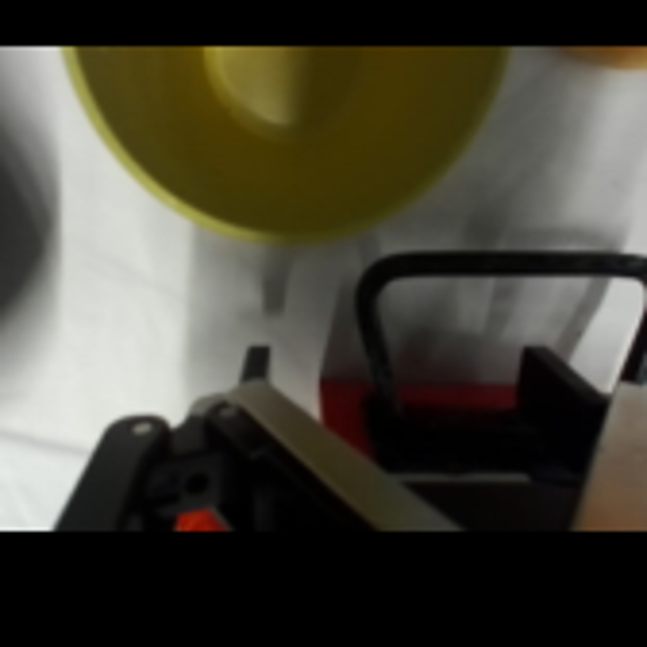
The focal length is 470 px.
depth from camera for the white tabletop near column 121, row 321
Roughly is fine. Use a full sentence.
The estimated depth of the white tabletop near column 121, row 321 from the camera is 18 cm.
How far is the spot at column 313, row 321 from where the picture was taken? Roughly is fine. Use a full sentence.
The scene depth at the spot at column 313, row 321 is 19 cm.
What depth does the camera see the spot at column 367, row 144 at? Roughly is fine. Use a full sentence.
The spot at column 367, row 144 sits 13 cm from the camera.
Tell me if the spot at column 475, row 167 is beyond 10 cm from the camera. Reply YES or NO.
YES
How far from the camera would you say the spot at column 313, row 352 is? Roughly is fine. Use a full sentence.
The distance between the camera and the spot at column 313, row 352 comes out to 20 cm.
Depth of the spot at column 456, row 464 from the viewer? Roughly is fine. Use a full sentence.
From the lens, the spot at column 456, row 464 is about 17 cm away.
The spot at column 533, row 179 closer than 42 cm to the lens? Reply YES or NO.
YES
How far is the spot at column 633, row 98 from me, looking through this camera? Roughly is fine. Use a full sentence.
From where the picture was taken, the spot at column 633, row 98 is about 16 cm away.
